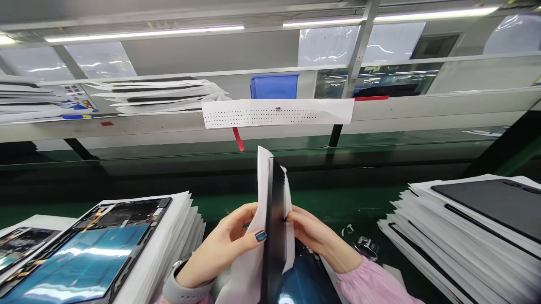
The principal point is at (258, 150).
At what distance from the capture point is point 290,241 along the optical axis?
0.282 meters

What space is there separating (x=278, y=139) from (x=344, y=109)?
4.902ft

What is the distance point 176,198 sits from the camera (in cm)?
31.8

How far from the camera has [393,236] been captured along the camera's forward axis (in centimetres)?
35.1

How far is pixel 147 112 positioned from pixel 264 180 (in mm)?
288

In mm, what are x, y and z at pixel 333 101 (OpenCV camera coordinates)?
(146, -127, 254)

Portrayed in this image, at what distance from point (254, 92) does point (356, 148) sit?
0.992 meters

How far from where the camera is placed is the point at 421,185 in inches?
10.99

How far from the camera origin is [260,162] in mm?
216

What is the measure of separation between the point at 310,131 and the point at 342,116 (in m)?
1.076

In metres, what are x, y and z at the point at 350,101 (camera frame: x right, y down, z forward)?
(0.179, -0.127, 0.255)

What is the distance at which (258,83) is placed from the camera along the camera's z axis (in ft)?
1.826

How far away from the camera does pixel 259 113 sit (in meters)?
0.251

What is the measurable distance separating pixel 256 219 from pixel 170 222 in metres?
0.194

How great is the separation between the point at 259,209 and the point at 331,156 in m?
1.139

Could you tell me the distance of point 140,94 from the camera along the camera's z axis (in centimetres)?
24.2

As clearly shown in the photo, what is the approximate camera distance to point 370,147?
1.021m

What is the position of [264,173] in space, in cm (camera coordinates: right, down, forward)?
(1.2, 4.8, 21.0)
